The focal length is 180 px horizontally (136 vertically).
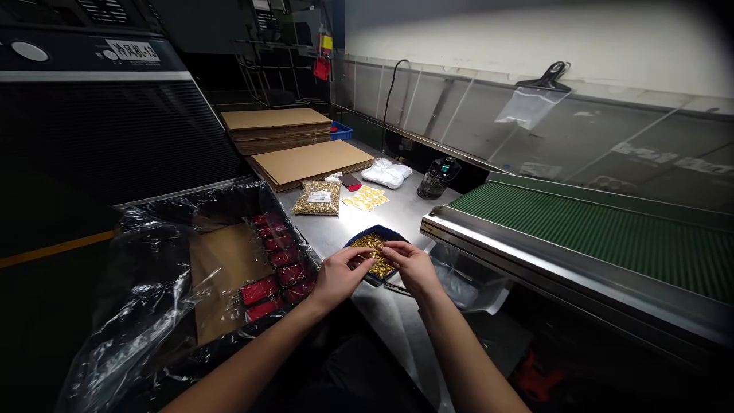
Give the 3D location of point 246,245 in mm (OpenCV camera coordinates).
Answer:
(-439, 194, 661)

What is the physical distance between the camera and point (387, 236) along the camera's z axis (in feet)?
1.73

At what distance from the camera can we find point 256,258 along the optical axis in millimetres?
588

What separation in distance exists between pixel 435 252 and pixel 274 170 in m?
0.75

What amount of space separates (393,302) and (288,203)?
546 millimetres

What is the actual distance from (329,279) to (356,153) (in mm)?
835

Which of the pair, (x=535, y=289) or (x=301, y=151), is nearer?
(x=535, y=289)

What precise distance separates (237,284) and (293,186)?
48.2 centimetres

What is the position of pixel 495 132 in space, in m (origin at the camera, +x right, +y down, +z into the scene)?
(0.443, -0.329, 0.596)

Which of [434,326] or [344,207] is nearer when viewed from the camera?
[434,326]

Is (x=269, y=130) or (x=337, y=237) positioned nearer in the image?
(x=337, y=237)

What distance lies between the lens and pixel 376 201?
0.73 meters

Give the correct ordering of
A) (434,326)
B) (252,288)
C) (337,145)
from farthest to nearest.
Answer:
(337,145)
(252,288)
(434,326)

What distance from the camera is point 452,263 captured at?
503 mm

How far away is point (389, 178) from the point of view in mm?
788

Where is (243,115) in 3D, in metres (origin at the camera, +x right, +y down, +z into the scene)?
(-0.637, -0.633, 0.936)

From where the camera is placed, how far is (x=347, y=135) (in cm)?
115.8

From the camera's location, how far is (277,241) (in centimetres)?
53.8

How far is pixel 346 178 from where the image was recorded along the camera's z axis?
0.82m

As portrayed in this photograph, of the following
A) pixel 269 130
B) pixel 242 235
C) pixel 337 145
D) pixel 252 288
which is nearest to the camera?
pixel 252 288

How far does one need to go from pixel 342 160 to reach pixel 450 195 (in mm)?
549

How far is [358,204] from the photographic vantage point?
0.72 m

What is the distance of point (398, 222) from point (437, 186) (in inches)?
10.15
